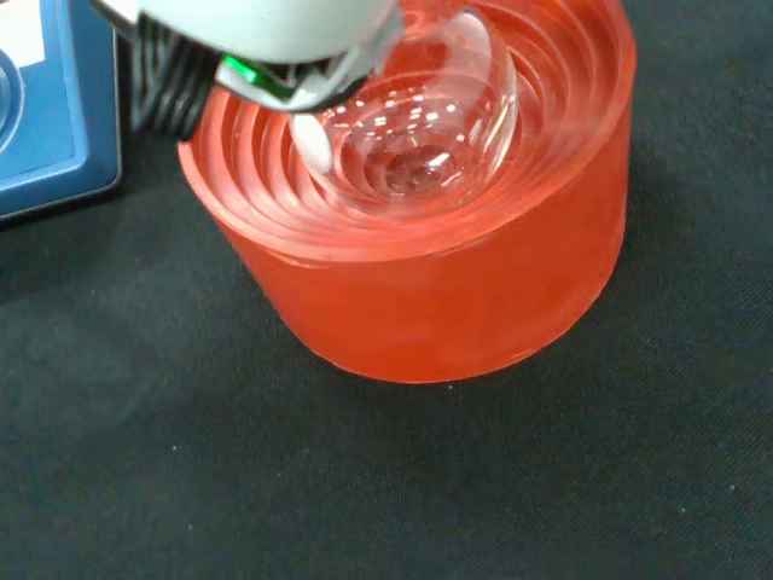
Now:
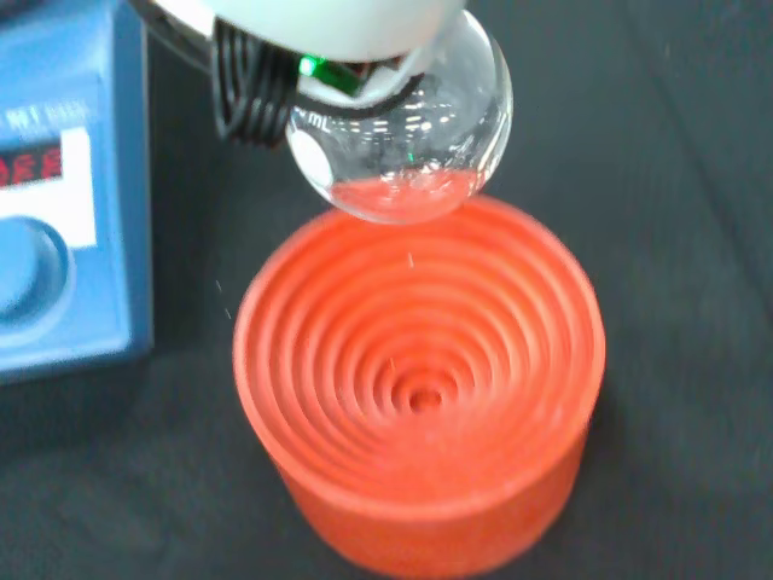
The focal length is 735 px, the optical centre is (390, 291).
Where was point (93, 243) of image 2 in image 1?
[42, 59]
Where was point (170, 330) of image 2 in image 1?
[146, 166]
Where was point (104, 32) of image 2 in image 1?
out of view
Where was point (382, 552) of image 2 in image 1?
[371, 339]
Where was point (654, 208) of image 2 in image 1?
out of view
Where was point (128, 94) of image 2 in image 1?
out of view
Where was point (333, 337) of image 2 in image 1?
hidden
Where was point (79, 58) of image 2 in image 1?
out of view
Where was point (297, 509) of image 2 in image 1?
[286, 327]
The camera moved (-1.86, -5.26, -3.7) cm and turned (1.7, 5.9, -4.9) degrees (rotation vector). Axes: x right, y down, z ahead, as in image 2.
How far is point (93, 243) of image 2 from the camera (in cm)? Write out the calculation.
In image 1: (42, 59)
Lens distortion: small
Corrected for the turn = (42, 59) rotated by (-1.7, -5.9, 4.9) degrees = (-30, 37)
Shift in y = 37 - 243 = -206 px
Pixels from centre = 37 - 291 = -254 px
Depth = (focal length * move down - pixels from centre * move ahead) / shift = (735 * (-5.26) - (-254) * (-3.7)) / (-206) = (-3866.1 - 939.8) / (-206) = -4805.9 / (-206) = 23.3 cm
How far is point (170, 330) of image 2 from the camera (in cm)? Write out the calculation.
In image 1: (146, 166)
Lens distortion: small
Corrected for the turn = (146, 166) rotated by (-1.7, -5.9, 4.9) degrees = (72, 159)
Shift in y = 159 - 330 = -171 px
Pixels from centre = 159 - 291 = -132 px
Depth = (focal length * move down - pixels from centre * move ahead) / shift = (735 * (-5.26) - (-132) * (-3.7)) / (-171) = (-3866.1 - 488.4) / (-171) = -4354.5 / (-171) = 25.5 cm
